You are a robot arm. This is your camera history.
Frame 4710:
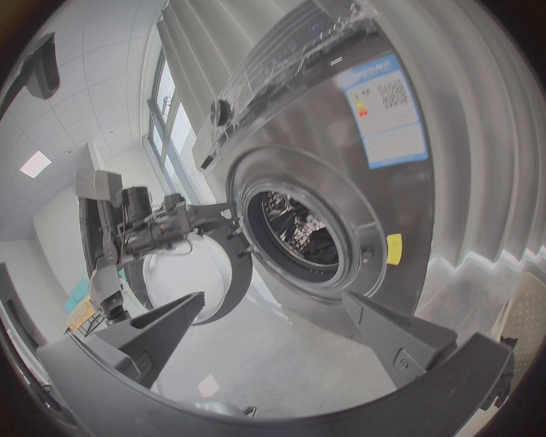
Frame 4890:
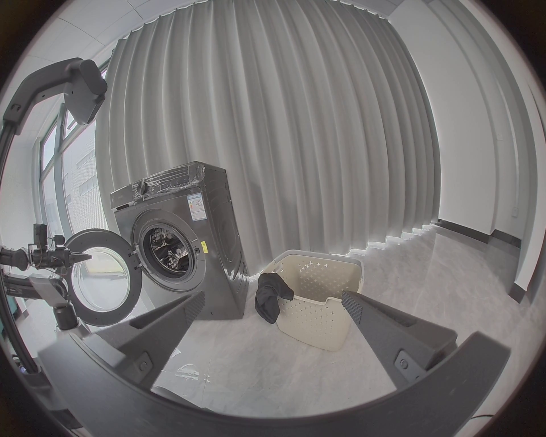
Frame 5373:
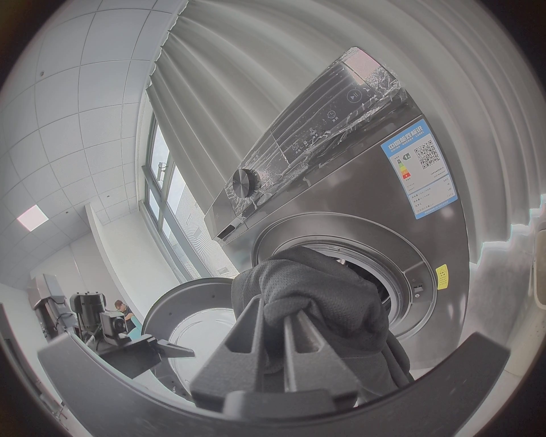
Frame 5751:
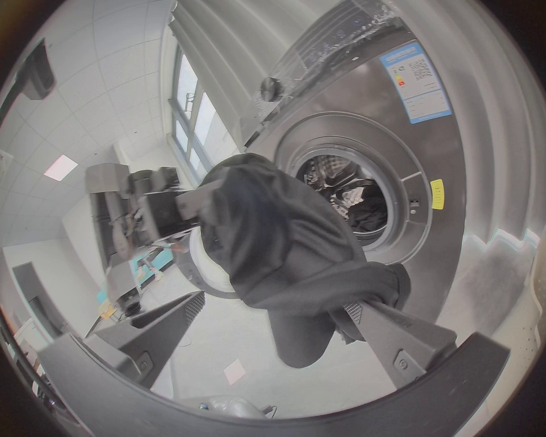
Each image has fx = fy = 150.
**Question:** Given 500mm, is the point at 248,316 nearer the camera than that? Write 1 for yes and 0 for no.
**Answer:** 0

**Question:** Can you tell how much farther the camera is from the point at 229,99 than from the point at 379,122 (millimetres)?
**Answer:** 696mm.

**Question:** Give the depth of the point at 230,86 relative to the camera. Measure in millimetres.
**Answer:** 796mm.

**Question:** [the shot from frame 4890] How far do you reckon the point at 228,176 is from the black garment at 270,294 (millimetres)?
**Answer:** 753mm.

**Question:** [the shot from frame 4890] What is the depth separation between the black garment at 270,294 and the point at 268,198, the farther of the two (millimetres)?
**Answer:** 542mm.

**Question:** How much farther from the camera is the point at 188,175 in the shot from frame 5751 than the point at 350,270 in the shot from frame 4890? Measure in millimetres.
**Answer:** 2809mm.

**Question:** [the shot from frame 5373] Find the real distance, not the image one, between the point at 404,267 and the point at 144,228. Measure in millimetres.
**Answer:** 4400mm.

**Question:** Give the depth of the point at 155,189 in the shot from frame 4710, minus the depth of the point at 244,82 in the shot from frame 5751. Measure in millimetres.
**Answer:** 2302mm.

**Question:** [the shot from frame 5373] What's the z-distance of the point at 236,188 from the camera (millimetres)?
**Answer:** 298mm.

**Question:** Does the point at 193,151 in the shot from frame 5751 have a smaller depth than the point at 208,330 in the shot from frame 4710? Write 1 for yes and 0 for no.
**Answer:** 0

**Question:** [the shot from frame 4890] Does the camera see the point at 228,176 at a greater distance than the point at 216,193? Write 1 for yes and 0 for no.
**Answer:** 1

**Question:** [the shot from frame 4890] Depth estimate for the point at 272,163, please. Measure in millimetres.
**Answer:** 1004mm.

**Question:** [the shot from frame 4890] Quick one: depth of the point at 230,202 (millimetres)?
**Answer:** 934mm.

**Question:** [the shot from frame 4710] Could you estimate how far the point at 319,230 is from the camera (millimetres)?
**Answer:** 605mm.

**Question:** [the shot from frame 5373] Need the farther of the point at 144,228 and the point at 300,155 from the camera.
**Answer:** The point at 144,228.

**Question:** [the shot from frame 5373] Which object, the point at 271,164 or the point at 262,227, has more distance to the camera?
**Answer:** The point at 262,227.

